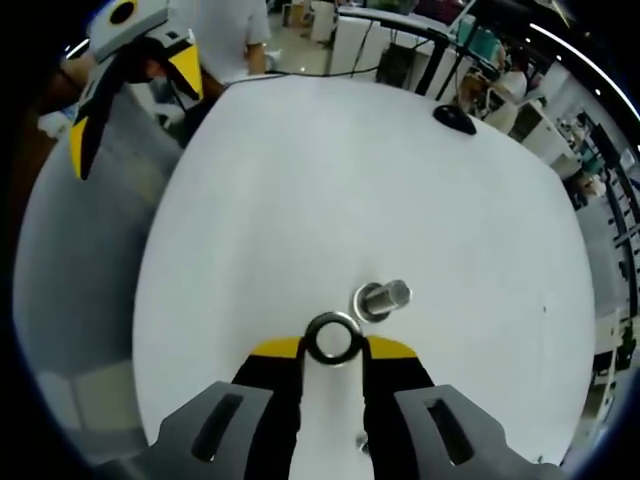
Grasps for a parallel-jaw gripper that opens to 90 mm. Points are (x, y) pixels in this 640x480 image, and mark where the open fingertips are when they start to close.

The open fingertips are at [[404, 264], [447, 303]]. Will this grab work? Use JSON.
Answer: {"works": false, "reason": "misses"}

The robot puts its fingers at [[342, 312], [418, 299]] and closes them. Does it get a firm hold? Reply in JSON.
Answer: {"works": true}

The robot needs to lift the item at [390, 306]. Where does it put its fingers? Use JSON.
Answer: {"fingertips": [[372, 274], [391, 325]]}

